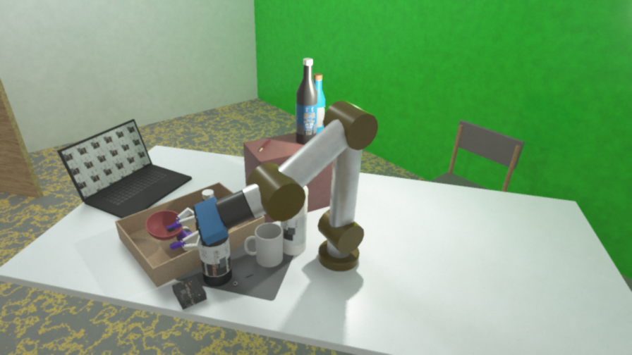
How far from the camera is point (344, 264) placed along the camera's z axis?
4.194ft

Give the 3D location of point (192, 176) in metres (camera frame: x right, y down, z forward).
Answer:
(-0.543, -0.005, 1.772)

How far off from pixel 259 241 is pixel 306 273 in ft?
0.591

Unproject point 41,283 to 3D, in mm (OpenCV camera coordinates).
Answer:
(-822, 318, 1209)

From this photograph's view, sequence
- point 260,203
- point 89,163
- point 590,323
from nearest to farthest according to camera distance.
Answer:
point 260,203 → point 590,323 → point 89,163

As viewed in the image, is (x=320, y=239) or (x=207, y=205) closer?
(x=207, y=205)

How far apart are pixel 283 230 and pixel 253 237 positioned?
0.101m

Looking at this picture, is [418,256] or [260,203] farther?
[418,256]

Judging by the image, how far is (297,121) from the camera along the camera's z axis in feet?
4.742

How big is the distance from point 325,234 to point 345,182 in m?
0.210

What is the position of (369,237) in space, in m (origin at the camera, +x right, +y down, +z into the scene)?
(0.191, 0.214, 1.453)

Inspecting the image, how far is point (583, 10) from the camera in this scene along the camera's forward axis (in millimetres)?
2359

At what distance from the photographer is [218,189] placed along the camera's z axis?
160.0 centimetres

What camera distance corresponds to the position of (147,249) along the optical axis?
1347 millimetres

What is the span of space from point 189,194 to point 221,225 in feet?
2.092

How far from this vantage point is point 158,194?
5.320 feet

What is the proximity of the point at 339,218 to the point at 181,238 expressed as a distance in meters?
0.535

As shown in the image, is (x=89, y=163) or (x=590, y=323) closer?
(x=590, y=323)

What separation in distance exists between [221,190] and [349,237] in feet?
2.005

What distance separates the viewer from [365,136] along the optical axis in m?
1.081

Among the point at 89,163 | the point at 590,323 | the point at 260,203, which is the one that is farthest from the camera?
the point at 89,163

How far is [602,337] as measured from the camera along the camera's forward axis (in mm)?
1113

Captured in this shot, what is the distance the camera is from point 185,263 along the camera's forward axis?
4.085 ft
